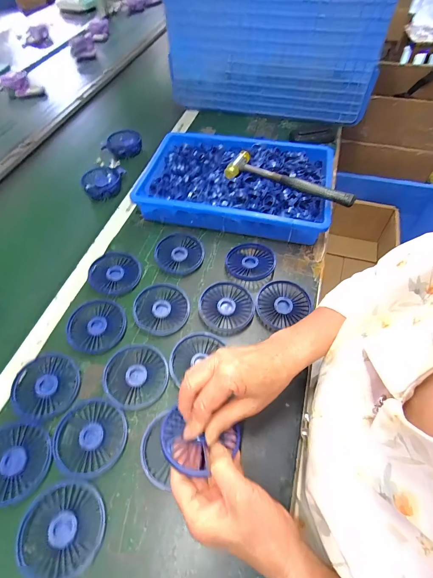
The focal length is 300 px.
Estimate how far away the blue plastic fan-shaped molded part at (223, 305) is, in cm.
48.0
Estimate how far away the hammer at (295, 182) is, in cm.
54.3
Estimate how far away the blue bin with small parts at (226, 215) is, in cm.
60.8
